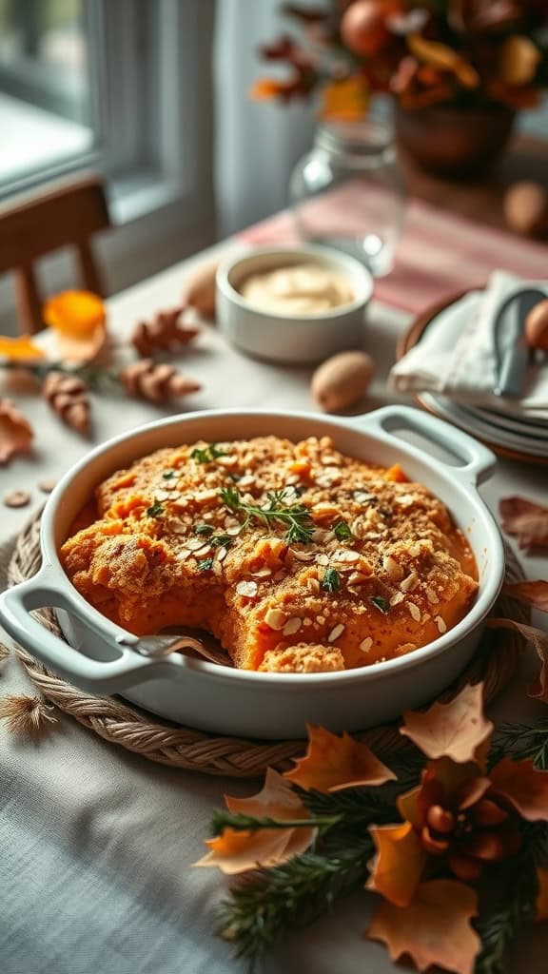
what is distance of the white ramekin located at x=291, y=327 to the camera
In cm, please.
about 125.7 cm
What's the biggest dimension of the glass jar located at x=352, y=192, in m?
about 0.144 m
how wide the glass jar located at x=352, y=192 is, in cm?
about 10.3 cm
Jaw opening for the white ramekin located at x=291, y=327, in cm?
about 11.7 cm
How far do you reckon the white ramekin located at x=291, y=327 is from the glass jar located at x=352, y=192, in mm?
about 270 mm
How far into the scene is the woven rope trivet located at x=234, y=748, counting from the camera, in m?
about 0.919 m
